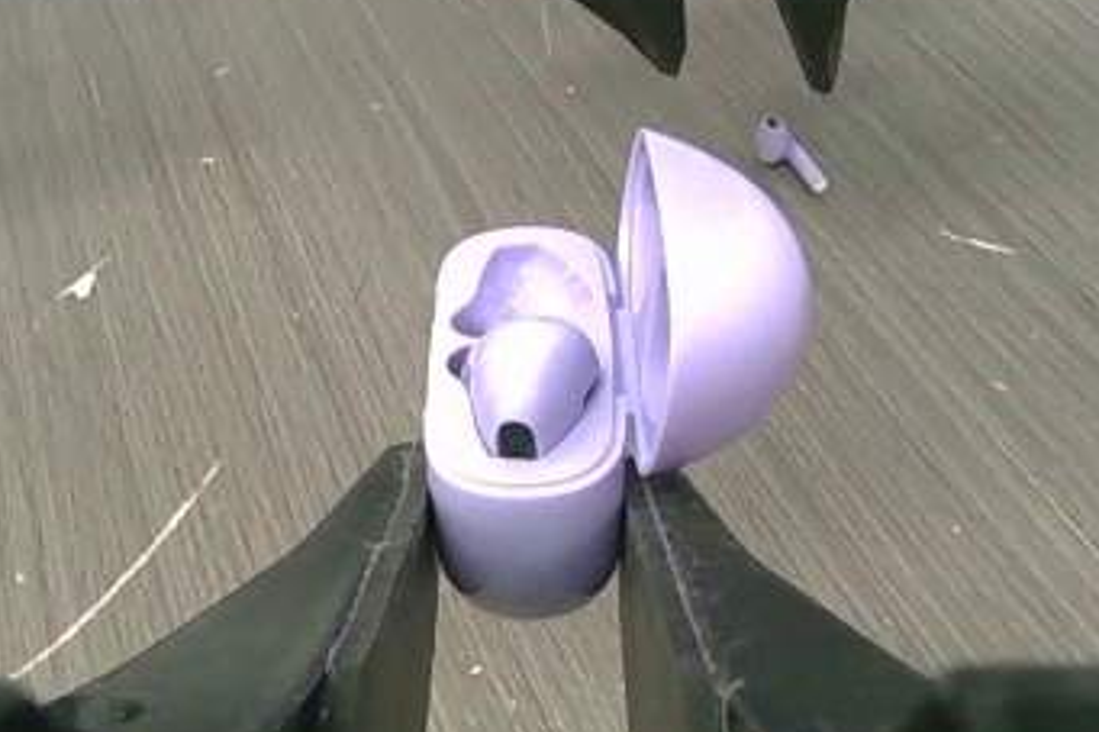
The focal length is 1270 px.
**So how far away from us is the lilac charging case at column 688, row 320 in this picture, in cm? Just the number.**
12.0

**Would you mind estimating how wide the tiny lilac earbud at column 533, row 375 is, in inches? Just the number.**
0.5

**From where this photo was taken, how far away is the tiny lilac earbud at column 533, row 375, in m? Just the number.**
0.125

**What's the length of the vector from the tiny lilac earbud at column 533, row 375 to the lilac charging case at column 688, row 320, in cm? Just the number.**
1.6

